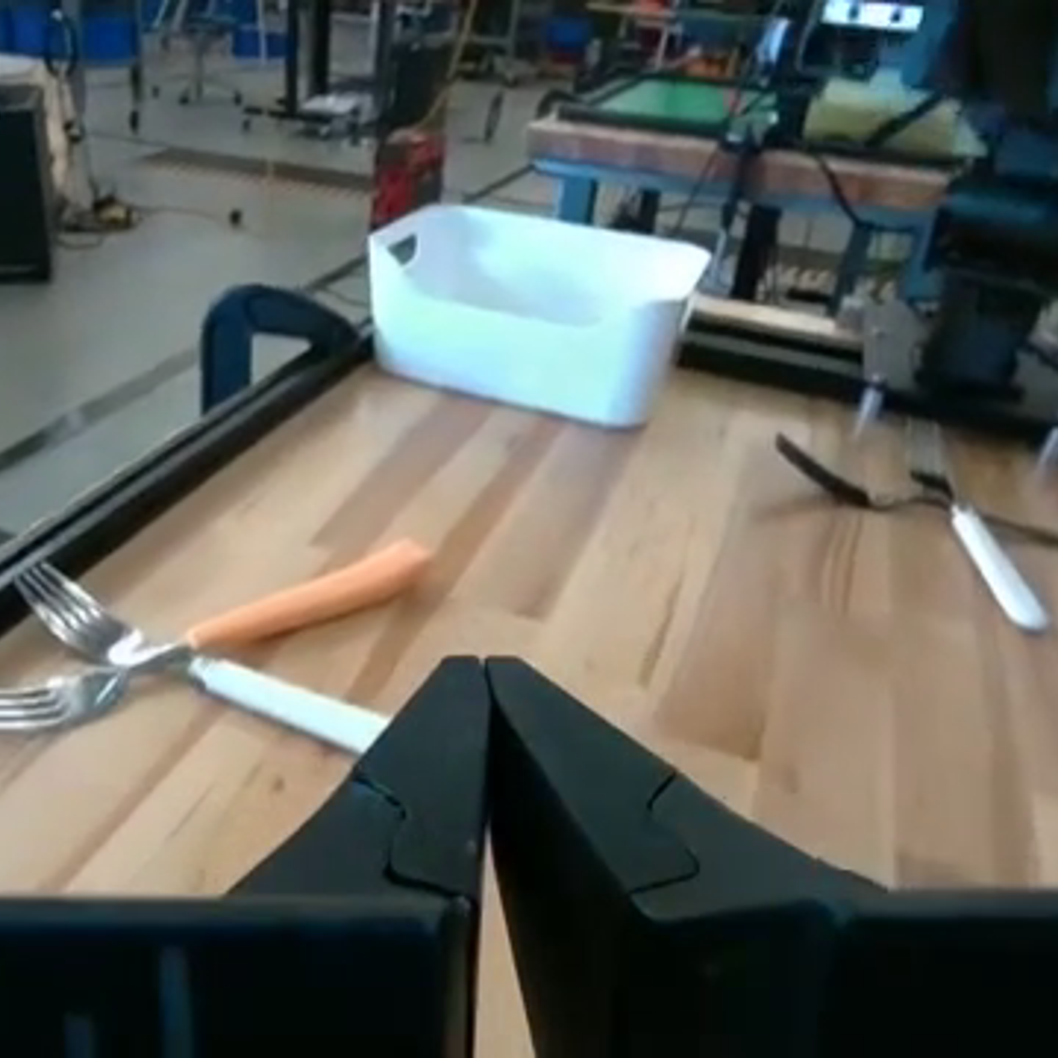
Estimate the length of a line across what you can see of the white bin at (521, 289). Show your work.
Actual size: about 18.2 cm
Edge pixels: (372, 280), (675, 340)
Apparent size = sqrt((675 - 372)^2 + (340 - 280)^2) = 309 px
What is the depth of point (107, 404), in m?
2.684
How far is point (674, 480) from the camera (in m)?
0.517
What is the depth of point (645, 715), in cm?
35.3
